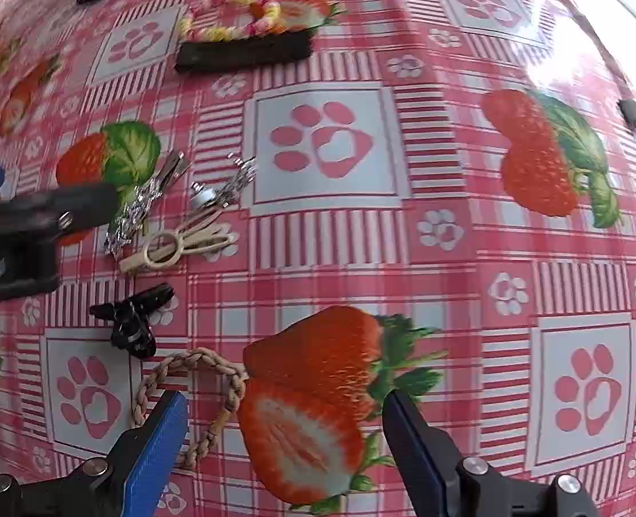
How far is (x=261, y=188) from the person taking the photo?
0.159 m

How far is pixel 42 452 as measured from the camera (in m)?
0.139

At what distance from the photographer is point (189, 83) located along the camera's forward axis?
0.598ft

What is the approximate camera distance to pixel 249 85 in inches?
6.94

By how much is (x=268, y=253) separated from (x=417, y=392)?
8.6cm

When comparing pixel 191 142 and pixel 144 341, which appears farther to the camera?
pixel 191 142

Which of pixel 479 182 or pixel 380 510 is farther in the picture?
pixel 479 182

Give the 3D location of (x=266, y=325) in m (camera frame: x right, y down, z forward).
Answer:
(-0.021, 0.028, 0.143)

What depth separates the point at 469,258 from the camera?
142 mm

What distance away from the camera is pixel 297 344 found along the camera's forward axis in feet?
0.459

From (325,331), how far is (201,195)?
80 millimetres

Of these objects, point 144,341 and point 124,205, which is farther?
point 124,205

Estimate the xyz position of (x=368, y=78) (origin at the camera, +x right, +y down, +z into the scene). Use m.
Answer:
(0.029, -0.097, 0.170)

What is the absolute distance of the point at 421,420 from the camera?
0.089 meters

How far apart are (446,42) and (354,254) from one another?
0.481ft

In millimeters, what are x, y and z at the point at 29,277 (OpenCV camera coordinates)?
(-73, 2, 68)

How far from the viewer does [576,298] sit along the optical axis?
0.134 meters

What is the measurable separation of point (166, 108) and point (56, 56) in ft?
0.620

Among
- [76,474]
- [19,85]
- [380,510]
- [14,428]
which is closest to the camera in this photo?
[76,474]

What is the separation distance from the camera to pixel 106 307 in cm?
13.6

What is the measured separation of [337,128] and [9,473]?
0.992ft

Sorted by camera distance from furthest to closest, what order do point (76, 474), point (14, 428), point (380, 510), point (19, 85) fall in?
point (19, 85)
point (14, 428)
point (380, 510)
point (76, 474)

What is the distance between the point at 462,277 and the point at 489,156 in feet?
0.207
